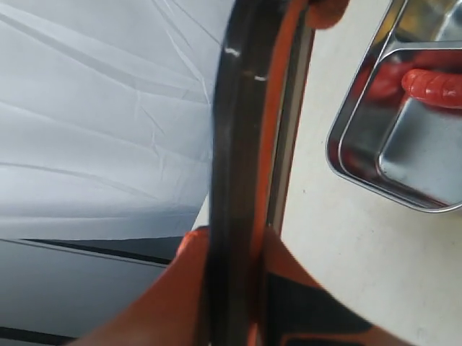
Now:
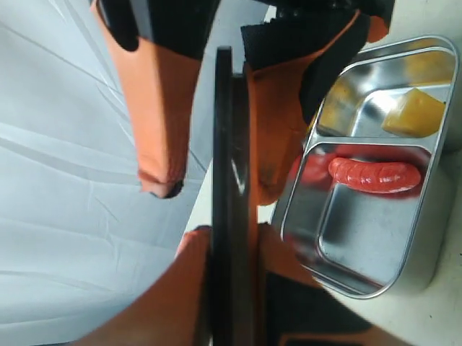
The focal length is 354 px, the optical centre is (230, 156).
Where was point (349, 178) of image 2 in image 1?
[428, 91]
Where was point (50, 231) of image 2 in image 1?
[101, 136]
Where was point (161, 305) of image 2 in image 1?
on the gripper
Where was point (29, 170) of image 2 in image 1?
[79, 74]
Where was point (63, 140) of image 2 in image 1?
[112, 45]
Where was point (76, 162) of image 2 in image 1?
[124, 69]
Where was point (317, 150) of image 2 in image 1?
[393, 58]
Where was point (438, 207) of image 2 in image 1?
out of view
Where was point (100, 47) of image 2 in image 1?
out of view
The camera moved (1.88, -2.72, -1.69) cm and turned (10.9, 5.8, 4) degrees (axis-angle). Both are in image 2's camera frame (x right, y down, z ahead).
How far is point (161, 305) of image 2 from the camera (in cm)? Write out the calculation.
In image 1: it moves with the camera, so can't triangulate
Estimated depth ≈ 6.5 cm
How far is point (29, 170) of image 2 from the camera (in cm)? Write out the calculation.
In image 1: (79, 74)
Lens distortion: small
Without the rotation = (79, 74) rotated by (-10.9, -5.8, -4) degrees = (35, 153)
Shift in y = 153 - 170 = -17 px
Pixels from centre = 153 - 156 = -3 px
Depth = (focal length * move down - pixels from centre * move ahead) / shift = (354 * (-2.72) - (-3) * (-1.69)) / (-17) = (-962.88 - 5.07) / (-17) = -967.95 / (-17) = 56.9 cm
